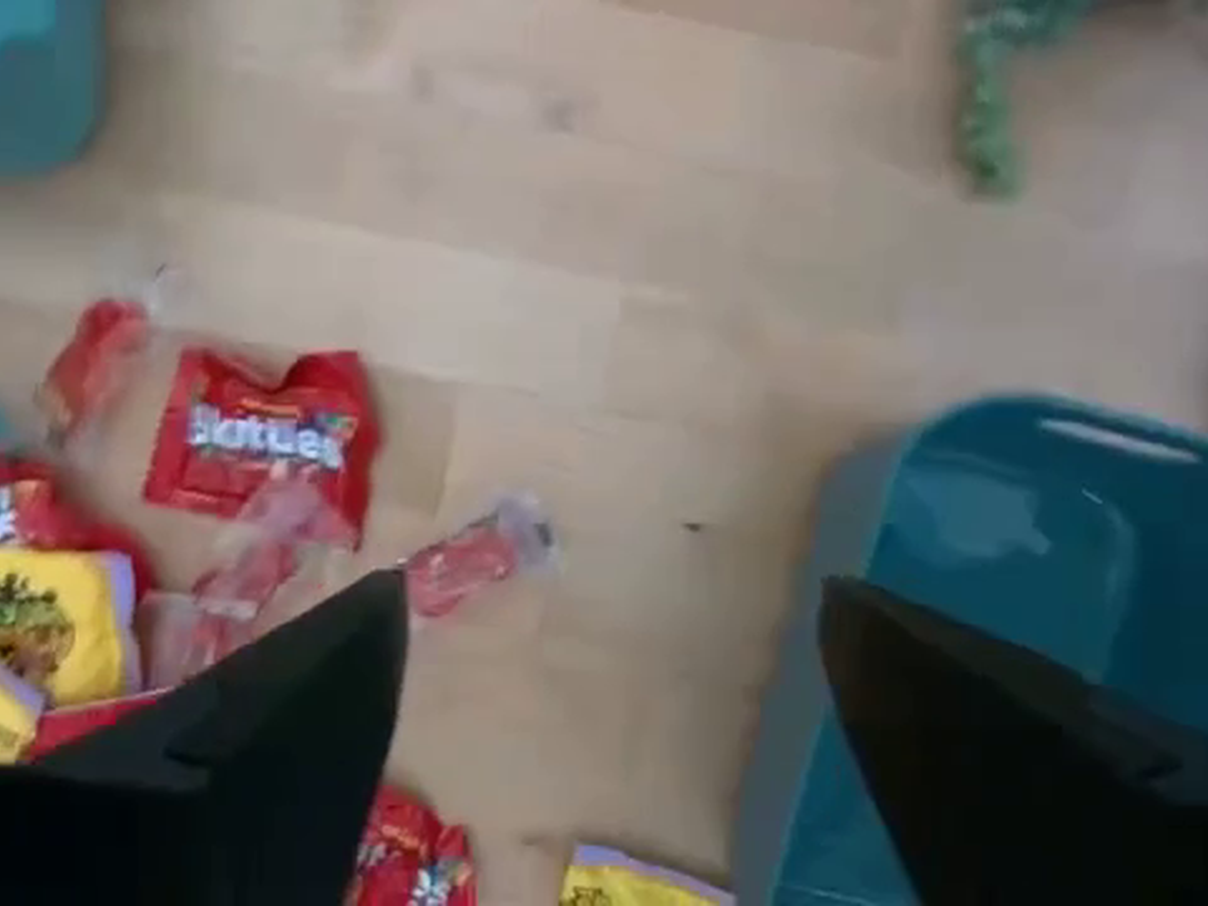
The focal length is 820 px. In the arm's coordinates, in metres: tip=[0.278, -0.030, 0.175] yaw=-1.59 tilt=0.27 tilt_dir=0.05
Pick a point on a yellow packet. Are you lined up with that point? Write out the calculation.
Yellow packet: at (39, 602)
Going straight down, the gripper lands at: (578, 465)
Offset right in the image ≈ -0.185 m
Offset up in the image ≈ -0.046 m
Image right, in the arm's axes = (cos(yaw), sin(yaw)) = (cos(-1.59), sin(-1.59)) = (-0.019, -1.000)
Image up, in the arm's axes = (-sin(yaw), cos(yaw)) = (1.000, -0.019)
Move = offset right × image right + offset up × image up = -0.185 × (-0.019, -1.000) + (-0.046) × (1.000, -0.019) = (-0.042, 0.186) m
New position = tip + move = (0.278, -0.030) + (-0.042, 0.186) = (0.236, 0.156) m
Length of the move = √((-0.042)² + 0.186²) = 0.191 m
Lined up (within 0.02 m)? 0.191 ≥ 0.02, so no
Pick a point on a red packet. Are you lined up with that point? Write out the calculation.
Red packet: at (250, 429)
Going straight down, the gripper lands at: (578, 465)
Offset right in the image ≈ -0.113 m
Offset up in the image ≈ 0.014 m
Image right, in the arm's axes = (cos(yaw), sin(yaw)) = (cos(-1.59), sin(-1.59)) = (-0.019, -1.000)
Image up, in the arm's axes = (-sin(yaw), cos(yaw)) = (1.000, -0.019)
Move = offset right × image right + offset up × image up = -0.113 × (-0.019, -1.000) + 0.014 × (1.000, -0.019) = (0.016, 0.113) m
New position = tip + move = (0.278, -0.030) + (0.016, 0.113) = (0.294, 0.083) m
Length of the move = √(0.016² + 0.113²) = 0.114 m
Lined up (within 0.02 m)? 0.114 ≥ 0.02, so no
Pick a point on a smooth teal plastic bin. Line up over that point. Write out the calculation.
Smooth teal plastic bin: at (1088, 529)
Going straight down, the gripper lands at: (578, 465)
Offset right in the image ≈ 0.187 m
Offset up in the image ≈ -0.022 m
Image right, in the arm's axes = (cos(yaw), sin(yaw)) = (cos(-1.59), sin(-1.59)) = (-0.019, -1.000)
Image up, in the arm's axes = (-sin(yaw), cos(yaw)) = (1.000, -0.019)
Move = offset right × image right + offset up × image up = 0.187 × (-0.019, -1.000) + (-0.022) × (1.000, -0.019) = (-0.026, -0.187) m
New position = tip + move = (0.278, -0.030) + (-0.026, -0.187) = (0.252, -0.217) m
Length of the move = √((-0.026)² + (-0.187)²) = 0.189 m
Lined up before the move (within 0.02 m)? 0.189 ≥ 0.02, so no
